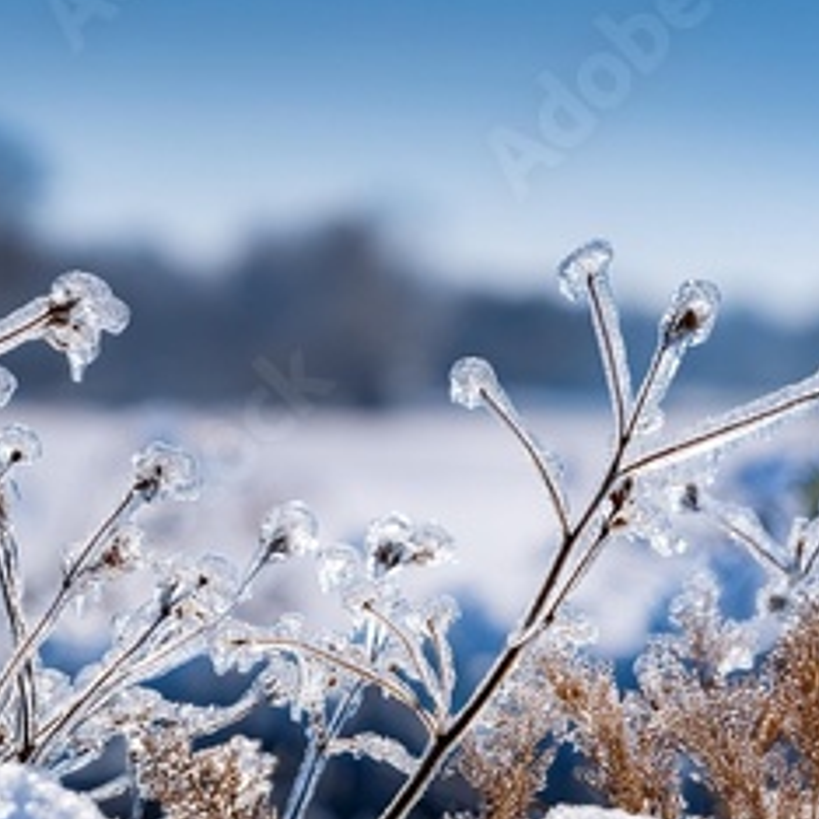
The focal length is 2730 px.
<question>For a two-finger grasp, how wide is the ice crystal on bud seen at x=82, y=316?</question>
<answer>0.017 m</answer>
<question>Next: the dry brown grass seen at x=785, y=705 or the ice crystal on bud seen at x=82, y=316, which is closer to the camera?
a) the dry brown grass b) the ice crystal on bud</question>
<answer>b)</answer>
